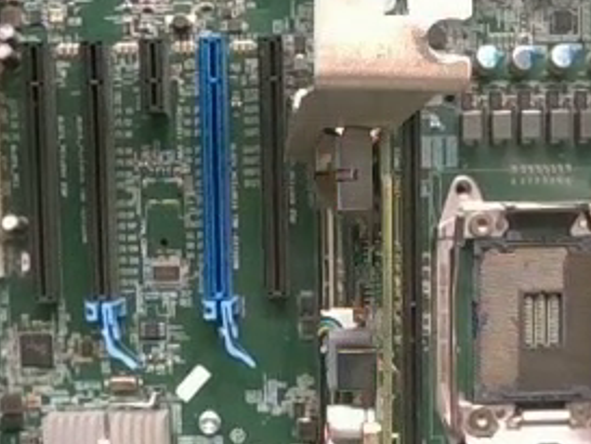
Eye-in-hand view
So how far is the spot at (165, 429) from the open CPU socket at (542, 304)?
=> The vector from the spot at (165, 429) to the open CPU socket at (542, 304) has a length of 14.2 centimeters.
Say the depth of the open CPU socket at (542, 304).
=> The camera sees the open CPU socket at (542, 304) at a depth of 30.6 centimeters.
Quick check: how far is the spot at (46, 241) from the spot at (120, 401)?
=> As the crow flies, the spot at (46, 241) to the spot at (120, 401) is 6.3 centimeters.
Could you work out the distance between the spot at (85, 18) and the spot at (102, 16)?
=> The 3D distance between the spot at (85, 18) and the spot at (102, 16) comes to 0.6 centimeters.
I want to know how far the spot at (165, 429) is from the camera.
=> The z-distance from the camera to the spot at (165, 429) is 29.8 centimeters.
